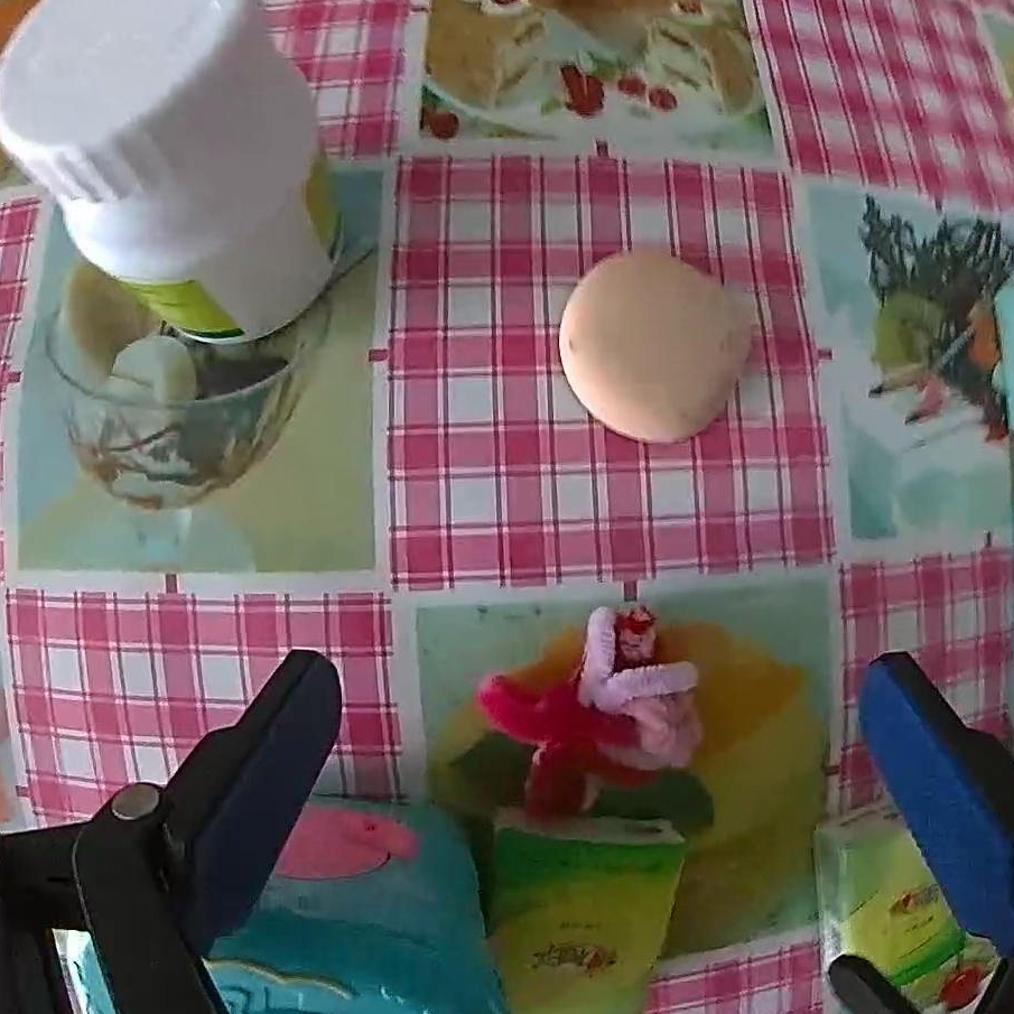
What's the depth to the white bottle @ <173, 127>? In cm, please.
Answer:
7.9
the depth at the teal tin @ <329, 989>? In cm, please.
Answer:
7.6
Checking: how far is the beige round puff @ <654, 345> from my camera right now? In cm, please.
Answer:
17.2
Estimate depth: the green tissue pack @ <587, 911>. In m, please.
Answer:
0.144
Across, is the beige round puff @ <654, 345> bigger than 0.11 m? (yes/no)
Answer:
no
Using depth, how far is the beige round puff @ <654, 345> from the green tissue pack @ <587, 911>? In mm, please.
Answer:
143
